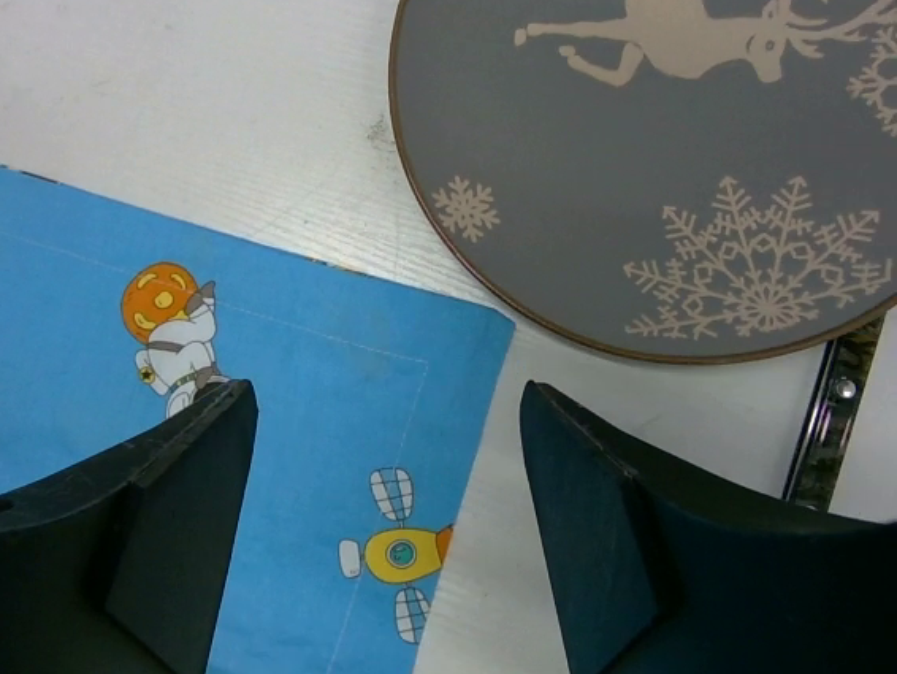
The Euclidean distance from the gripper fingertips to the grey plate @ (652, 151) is six inches.
